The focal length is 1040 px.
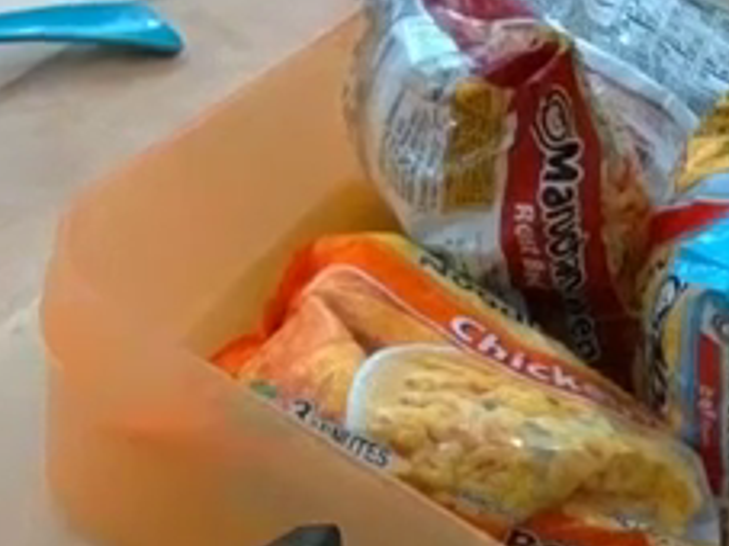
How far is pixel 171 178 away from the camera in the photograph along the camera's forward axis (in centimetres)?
21.1

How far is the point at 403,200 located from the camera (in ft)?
0.855

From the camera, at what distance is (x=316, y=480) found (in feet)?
0.579

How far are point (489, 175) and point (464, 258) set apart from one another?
0.024 m

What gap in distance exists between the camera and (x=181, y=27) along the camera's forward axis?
367mm

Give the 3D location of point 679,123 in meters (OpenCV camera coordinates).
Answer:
(0.096, -0.046, 0.312)

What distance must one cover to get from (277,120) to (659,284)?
94 millimetres

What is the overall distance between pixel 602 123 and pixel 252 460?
113 mm

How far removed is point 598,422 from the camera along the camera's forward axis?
0.714 feet

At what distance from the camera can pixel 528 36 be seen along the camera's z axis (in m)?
0.244

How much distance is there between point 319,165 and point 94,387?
98 millimetres

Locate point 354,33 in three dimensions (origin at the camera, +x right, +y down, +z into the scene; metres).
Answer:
(-0.001, -0.059, 0.270)

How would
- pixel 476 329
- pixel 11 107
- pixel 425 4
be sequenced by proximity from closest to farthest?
1. pixel 476 329
2. pixel 425 4
3. pixel 11 107

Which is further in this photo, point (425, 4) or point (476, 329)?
point (425, 4)

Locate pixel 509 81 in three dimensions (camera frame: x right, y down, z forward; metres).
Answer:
(0.033, -0.043, 0.237)

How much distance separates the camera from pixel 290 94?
0.247 meters

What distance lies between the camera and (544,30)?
24.7 cm

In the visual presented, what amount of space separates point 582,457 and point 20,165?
0.554 ft

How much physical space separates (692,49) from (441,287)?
13.8 cm

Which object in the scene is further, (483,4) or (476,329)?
(483,4)

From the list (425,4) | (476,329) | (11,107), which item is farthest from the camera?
(11,107)

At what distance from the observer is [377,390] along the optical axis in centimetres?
20.5
